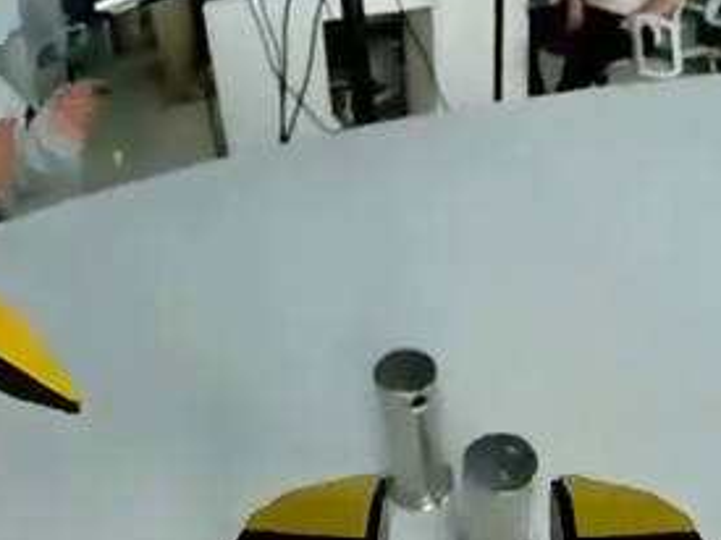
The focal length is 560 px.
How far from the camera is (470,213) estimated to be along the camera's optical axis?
13.97 inches

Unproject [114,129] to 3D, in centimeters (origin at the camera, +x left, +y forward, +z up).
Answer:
(148.6, 299.2, 79.6)

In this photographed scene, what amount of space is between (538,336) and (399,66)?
1.989 m

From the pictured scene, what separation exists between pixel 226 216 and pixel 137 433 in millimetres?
193

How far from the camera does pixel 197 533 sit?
0.620ft

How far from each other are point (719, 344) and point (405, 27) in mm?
1954

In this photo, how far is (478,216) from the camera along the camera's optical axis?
1.153ft

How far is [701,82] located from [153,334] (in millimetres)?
643

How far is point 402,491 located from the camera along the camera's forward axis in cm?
18.7

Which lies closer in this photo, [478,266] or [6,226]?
[478,266]

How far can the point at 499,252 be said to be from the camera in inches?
12.37

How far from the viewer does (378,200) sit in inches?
15.01

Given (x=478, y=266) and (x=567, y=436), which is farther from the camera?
(x=478, y=266)

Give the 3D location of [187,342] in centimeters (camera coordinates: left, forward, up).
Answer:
(9.2, 28.2, -3.8)

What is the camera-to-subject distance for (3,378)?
0.488 ft

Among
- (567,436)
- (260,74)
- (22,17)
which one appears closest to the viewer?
(567,436)

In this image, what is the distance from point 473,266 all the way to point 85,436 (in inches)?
8.87

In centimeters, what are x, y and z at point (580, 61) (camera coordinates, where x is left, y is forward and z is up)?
(-85.3, 194.6, 82.1)

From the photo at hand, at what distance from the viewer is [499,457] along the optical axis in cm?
13.1

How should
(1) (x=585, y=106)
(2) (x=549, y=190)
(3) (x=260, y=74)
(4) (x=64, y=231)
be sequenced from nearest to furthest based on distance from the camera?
1. (2) (x=549, y=190)
2. (4) (x=64, y=231)
3. (1) (x=585, y=106)
4. (3) (x=260, y=74)

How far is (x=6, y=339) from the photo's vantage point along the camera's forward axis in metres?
0.151

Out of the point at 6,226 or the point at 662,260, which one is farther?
the point at 6,226

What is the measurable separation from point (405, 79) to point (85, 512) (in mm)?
2104
